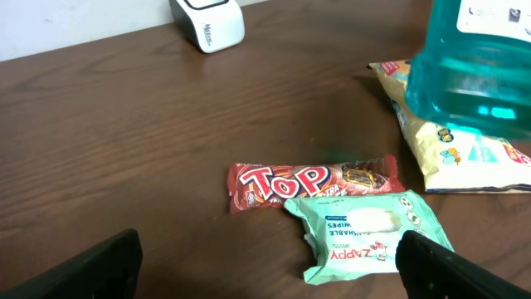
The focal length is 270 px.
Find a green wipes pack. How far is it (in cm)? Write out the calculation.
Location: (357, 225)
Opposite edges: (307, 241), (438, 222)
Size in pixels = √((438 - 307)² + (241 - 222)²) = 132 px
True size ≈ 10.9 cm
Distance = focal length × true size / size in pixels = 270 × 10.9 / 132 = 22.3 cm
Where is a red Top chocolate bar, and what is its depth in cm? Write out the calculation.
Location: (262, 185)
Opposite edges: (228, 189), (397, 168)
Size in pixels = √((397 - 228)² + (189 - 168)²) = 170 px
True size ≈ 17.1 cm
Distance = focal length × true size / size in pixels = 270 × 17.1 / 170 = 27.2 cm
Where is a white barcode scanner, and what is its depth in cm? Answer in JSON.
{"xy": [209, 19], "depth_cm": 41.2}
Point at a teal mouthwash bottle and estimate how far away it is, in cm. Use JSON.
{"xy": [469, 85], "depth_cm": 12.3}
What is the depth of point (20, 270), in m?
0.214
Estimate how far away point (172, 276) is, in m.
0.215
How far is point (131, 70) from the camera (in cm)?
40.9
